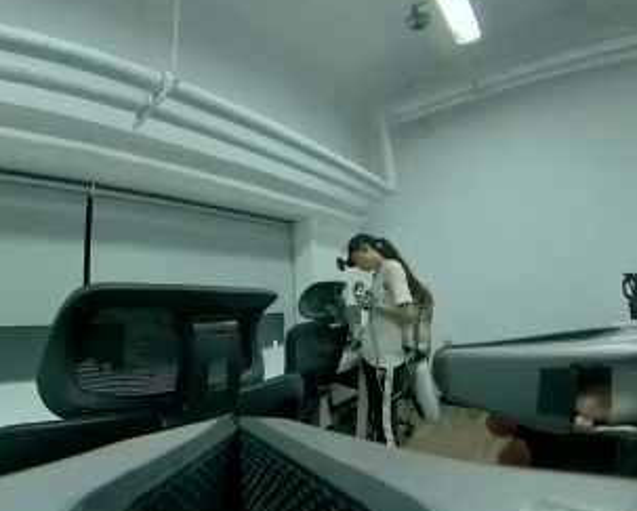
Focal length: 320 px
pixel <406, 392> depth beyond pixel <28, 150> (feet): 2
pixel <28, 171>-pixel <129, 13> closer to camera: pixel <28, 171>
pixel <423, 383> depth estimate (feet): 5
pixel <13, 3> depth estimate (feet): 3
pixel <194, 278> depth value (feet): 6
